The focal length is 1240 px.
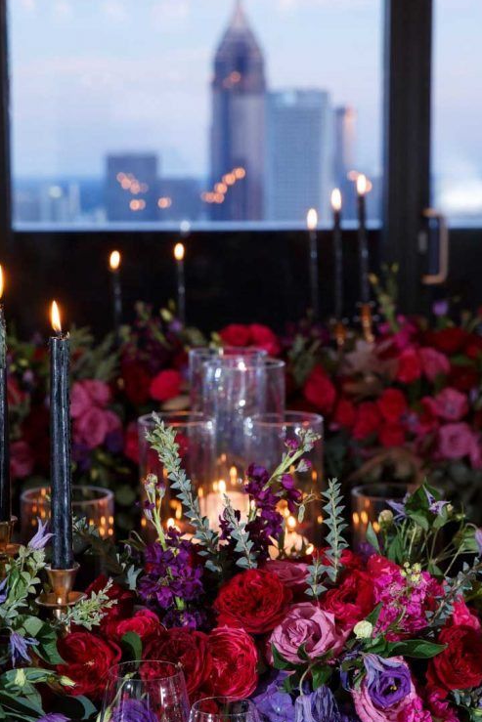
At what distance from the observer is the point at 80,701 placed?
40.3 inches

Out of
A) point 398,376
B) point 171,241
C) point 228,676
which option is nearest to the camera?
point 228,676

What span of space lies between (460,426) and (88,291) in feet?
8.58

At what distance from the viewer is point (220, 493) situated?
1.45 meters

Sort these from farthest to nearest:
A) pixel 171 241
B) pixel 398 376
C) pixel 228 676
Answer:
pixel 171 241, pixel 398 376, pixel 228 676

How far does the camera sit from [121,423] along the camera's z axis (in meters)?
2.10

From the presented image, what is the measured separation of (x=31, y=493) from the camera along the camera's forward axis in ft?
4.70

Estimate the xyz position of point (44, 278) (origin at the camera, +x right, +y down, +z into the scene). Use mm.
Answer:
(-710, -296, 4493)

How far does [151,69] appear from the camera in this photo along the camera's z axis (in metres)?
4.48

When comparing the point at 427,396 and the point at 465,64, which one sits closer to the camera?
the point at 427,396

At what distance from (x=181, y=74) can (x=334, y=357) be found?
2.47 m

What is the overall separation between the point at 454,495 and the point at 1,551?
3.79 feet

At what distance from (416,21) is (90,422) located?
9.31 feet

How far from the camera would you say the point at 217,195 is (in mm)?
4521

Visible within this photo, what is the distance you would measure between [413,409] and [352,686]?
1.12 m

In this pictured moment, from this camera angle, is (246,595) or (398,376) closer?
(246,595)

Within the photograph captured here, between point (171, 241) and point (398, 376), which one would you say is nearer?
point (398, 376)

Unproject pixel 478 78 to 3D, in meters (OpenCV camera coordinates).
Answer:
(0.86, -1.02, 4.52)

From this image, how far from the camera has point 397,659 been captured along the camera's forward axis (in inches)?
39.5

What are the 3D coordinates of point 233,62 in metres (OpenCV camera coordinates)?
(-0.03, -1.07, 4.48)

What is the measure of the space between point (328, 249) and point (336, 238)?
1.99m

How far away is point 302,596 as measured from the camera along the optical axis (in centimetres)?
114

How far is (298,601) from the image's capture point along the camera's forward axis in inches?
44.9
